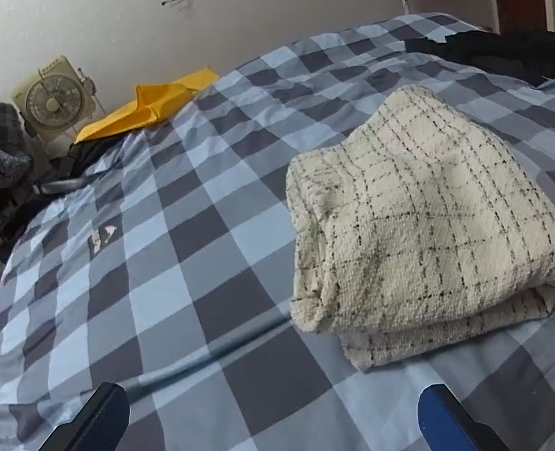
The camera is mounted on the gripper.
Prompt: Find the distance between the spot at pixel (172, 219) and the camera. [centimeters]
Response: 51.2 cm

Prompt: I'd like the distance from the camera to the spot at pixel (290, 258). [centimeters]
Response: 35.9 cm

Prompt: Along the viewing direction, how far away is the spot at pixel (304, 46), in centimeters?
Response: 87.8 cm

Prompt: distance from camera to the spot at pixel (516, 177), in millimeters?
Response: 249 mm

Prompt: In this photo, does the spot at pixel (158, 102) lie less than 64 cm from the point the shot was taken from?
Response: no

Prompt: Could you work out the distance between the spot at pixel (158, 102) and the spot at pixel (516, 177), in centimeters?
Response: 81.6 cm

